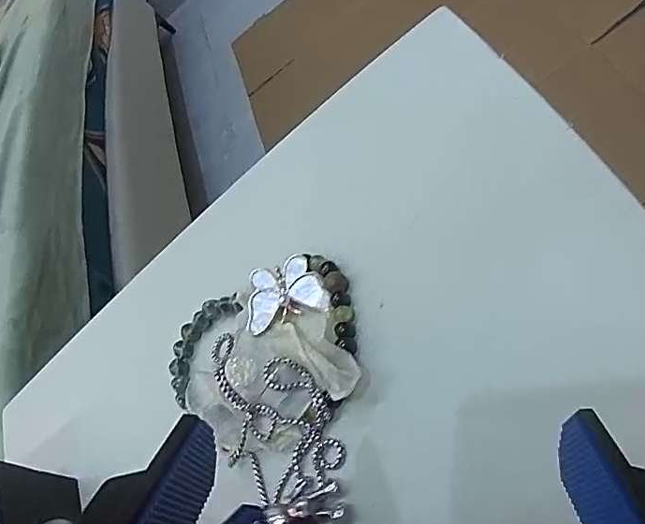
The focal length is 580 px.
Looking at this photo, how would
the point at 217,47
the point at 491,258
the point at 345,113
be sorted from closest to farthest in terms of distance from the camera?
the point at 491,258, the point at 345,113, the point at 217,47

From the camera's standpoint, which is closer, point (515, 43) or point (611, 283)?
point (611, 283)

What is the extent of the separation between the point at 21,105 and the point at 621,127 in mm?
846

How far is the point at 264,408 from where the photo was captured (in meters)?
0.254

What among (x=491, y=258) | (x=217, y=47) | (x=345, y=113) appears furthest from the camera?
(x=217, y=47)

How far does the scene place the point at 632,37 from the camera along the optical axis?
0.694 m

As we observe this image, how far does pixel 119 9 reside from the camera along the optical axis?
1.273m

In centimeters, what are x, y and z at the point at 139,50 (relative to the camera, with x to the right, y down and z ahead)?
(-43.2, -48.3, 122.3)

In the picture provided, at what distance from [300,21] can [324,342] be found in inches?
43.97

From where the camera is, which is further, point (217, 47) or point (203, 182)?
point (217, 47)

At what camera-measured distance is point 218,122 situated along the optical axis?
1226mm

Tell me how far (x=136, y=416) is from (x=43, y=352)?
0.857ft

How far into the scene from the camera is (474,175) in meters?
0.231

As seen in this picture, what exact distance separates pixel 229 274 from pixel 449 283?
0.422ft

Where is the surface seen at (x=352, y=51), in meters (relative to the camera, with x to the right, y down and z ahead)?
(0.051, -0.400, 1.047)

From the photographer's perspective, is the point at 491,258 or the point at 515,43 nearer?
the point at 491,258

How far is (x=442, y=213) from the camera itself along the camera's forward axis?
0.772 ft

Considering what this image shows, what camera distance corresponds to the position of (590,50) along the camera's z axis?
0.730 meters

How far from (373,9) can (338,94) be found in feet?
2.840

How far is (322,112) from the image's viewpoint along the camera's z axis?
0.306 metres

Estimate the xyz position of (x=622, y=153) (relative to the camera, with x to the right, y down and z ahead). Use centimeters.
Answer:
(37.4, -13.8, 64.6)

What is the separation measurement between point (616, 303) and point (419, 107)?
0.136 meters

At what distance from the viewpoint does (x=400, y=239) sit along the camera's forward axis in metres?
0.244
